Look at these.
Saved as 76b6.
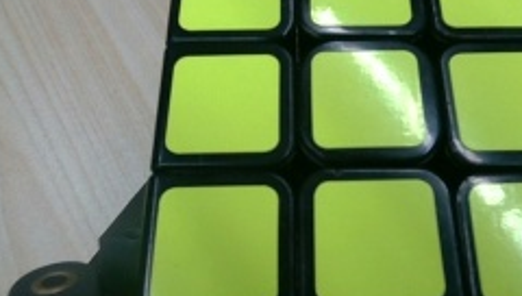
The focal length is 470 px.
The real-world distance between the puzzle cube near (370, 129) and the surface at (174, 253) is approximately 3 cm.
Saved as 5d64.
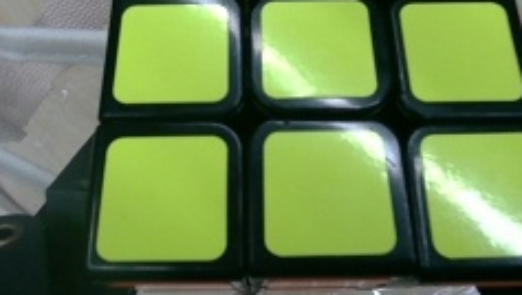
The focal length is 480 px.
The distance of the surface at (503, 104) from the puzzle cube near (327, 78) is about 3 cm.
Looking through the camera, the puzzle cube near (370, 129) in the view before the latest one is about 7 cm away.
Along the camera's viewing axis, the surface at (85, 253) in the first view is 12 cm out.
